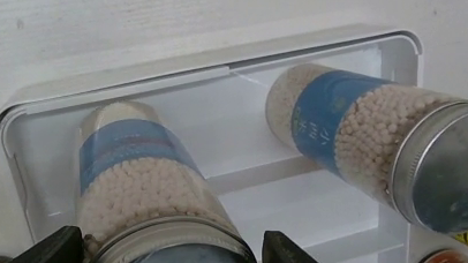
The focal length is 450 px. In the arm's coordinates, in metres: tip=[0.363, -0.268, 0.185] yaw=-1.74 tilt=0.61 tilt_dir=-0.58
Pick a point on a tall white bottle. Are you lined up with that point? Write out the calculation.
Tall white bottle: at (130, 167)
Spot straight below the gripper: (172, 239)
Gap right in the picture ≈ -0.008 m
Gap up in the picture ≈ 0.017 m
Picture right, in the arm's axes = (cos(yaw), sin(yaw)) = (cos(-1.74), sin(-1.74)) = (-0.168, -0.986)
Picture up, in the arm's axes = (-sin(yaw), cos(yaw)) = (0.986, -0.168)
Move = gap right · picture right + gap up · picture up = -0.008 · (-0.168, -0.986) + 0.017 · (0.986, -0.168) = (0.018, 0.005) m
Goal = tip + move = (0.363, -0.268) + (0.018, 0.005) = (0.381, -0.263) m
Distance to move = √(0.018² + 0.005²) = 0.019 m
Lined up (within 0.02 m)? 0.019 < 0.02, so yes
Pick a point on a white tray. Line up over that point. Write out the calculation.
White tray: at (209, 60)
Spot straight below the gripper: (172, 239)
Gap right in the picture ≈ 0.058 m
Gap up in the picture ≈ 0.049 m
Picture right, in the arm's axes = (cos(yaw), sin(yaw)) = (cos(-1.74), sin(-1.74)) = (-0.168, -0.986)
Picture up, in the arm's axes = (-sin(yaw), cos(yaw)) = (0.986, -0.168)
Move = gap right · picture right + gap up · picture up = 0.058 · (-0.168, -0.986) + 0.049 · (0.986, -0.168) = (0.039, -0.065) m
Goal = tip + move = (0.363, -0.268) + (0.039, -0.065) = (0.402, -0.333) m
Distance to move = √(0.039² + (-0.065)²) = 0.076 m
Lined up to begin with (within 0.02 m)? 0.076 ≥ 0.02, so no
